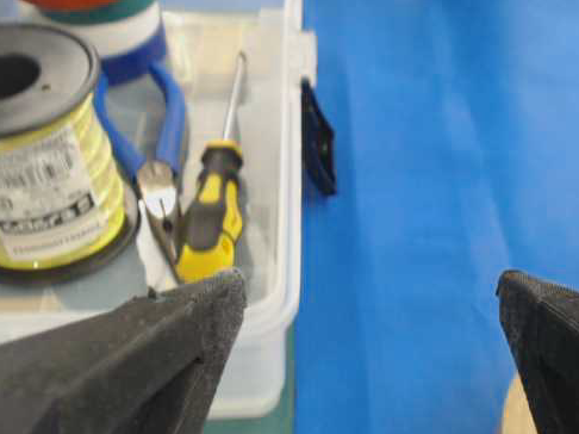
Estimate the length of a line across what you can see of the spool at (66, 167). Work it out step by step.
Real size ≈ 10.8 cm
Opposite edges: (66, 32), (66, 278)
Apparent size = 278 - 32 = 246 px
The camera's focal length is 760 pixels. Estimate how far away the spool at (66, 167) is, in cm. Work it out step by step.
Depth = focal length · real size / apparent size = 760 · 10.8 / 246 = 33.4 cm
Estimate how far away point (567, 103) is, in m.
0.46
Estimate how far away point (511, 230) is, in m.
0.39
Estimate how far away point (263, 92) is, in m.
0.34
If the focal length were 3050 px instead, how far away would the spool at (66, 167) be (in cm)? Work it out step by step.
Depth = focal length · real size / apparent size = 3050 · 10.8 / 246 = 133.9 cm
